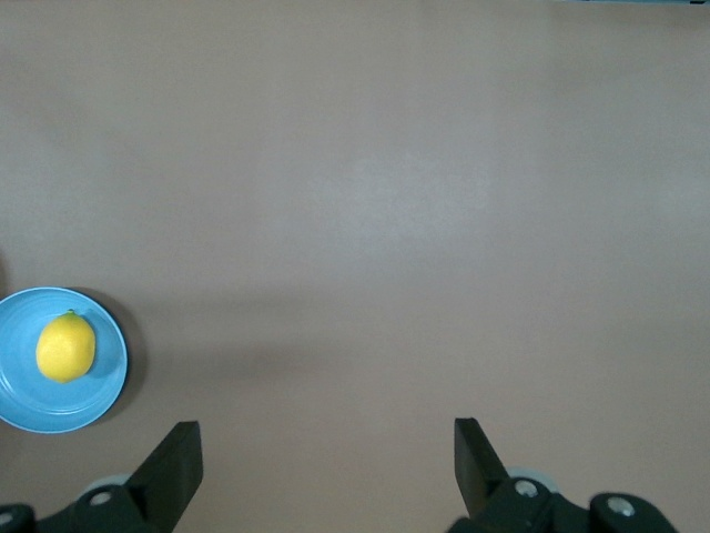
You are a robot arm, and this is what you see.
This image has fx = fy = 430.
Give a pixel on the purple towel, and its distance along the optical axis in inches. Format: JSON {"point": null, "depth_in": null}
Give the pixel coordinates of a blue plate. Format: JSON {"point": [28, 405]}
